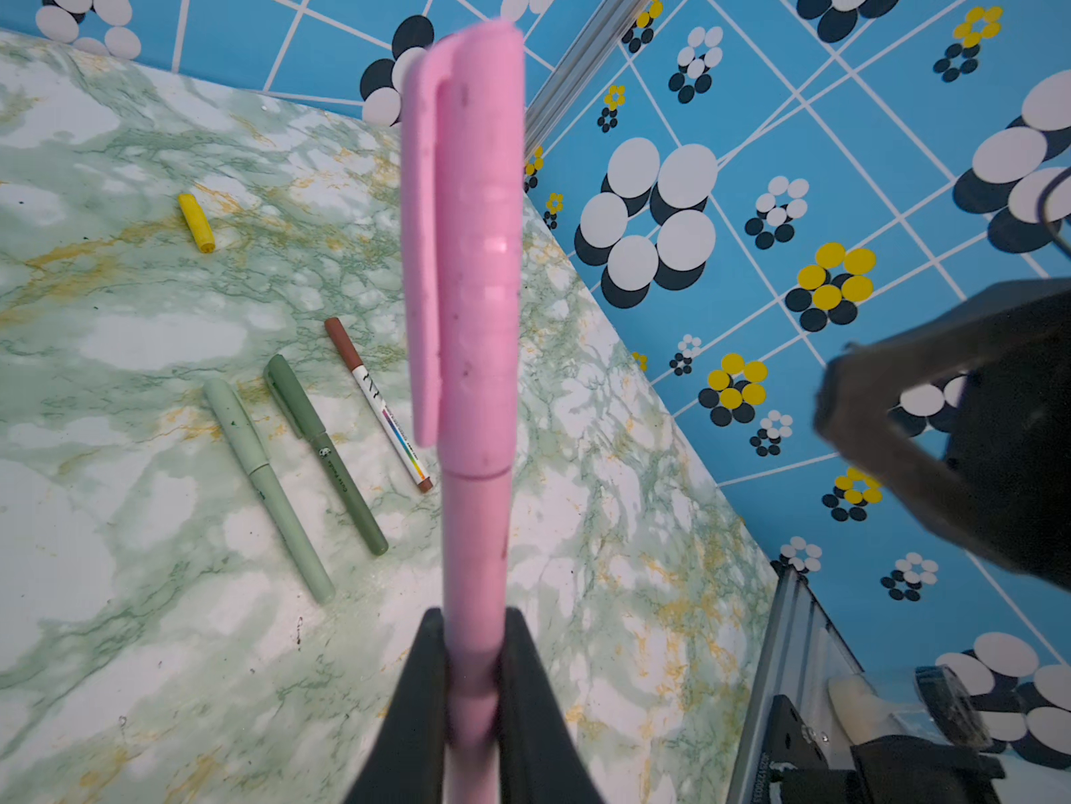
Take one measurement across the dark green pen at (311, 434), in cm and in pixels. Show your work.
Real size ≈ 13.5 cm
Endpoints: (270, 360), (379, 554)
Size in pixels = √((379 - 270)² + (554 - 360)²) = 223 px
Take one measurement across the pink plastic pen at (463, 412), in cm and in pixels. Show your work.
Real size ≈ 1.5 cm
Endpoints: (414, 412), (517, 413)
Size in pixels = √((517 - 414)² + (413 - 412)²) = 103 px
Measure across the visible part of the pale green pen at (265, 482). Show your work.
Real size ≈ 13.5 cm
Endpoints: (214, 379), (325, 601)
Size in pixels = √((325 - 214)² + (601 - 379)²) = 248 px
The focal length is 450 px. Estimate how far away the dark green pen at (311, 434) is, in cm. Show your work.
Distance = focal length × real size / size in pixels = 450 × 13.5 / 223 = 27.2 cm
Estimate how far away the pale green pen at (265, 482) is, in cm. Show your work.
Distance = focal length × real size / size in pixels = 450 × 13.5 / 248 = 24.5 cm
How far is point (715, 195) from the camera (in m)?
0.610
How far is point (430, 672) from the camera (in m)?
0.073
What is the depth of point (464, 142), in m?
0.056
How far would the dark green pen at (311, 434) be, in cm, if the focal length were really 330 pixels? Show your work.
Distance = focal length × real size / size in pixels = 330 × 13.5 / 223 = 20.0 cm
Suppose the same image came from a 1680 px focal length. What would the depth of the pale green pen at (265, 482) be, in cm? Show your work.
Distance = focal length × real size / size in pixels = 1680 × 13.5 / 248 = 91.5 cm
